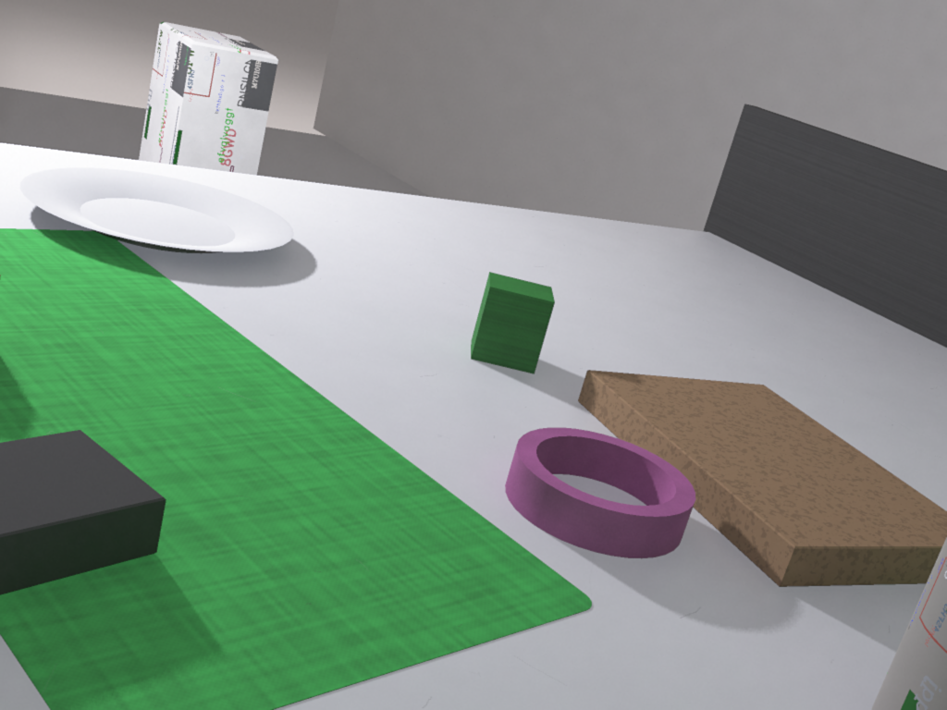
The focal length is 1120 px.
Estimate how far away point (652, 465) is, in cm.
61.6
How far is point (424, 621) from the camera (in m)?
0.46
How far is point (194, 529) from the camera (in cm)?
48.0
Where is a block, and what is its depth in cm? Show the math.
Position in the image: (511, 323)
Opposite edges: (501, 365), (523, 280)
Span in pixels = √((523 - 501)² + (365 - 280)²) = 88 px
True span ≈ 6.1 cm
Distance from the camera = focal length × true span / span in pixels = 1120 × 6.1 / 88 = 77.6 cm
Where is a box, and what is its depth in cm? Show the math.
Position in the image: (776, 480)
Opposite edges: (606, 371), (914, 584)
Span in pixels = √((914 - 606)² + (584 - 371)²) = 374 px
True span ≈ 23.1 cm
Distance from the camera = focal length × true span / span in pixels = 1120 × 23.1 / 374 = 69.2 cm
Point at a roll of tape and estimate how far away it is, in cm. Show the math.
Position in the image: (593, 513)
Opposite edges: (511, 463), (687, 522)
Span in pixels = √((687 - 511)² + (522 - 463)²) = 186 px
True span ≈ 9.3 cm
Distance from the camera = focal length × true span / span in pixels = 1120 × 9.3 / 186 = 56.0 cm
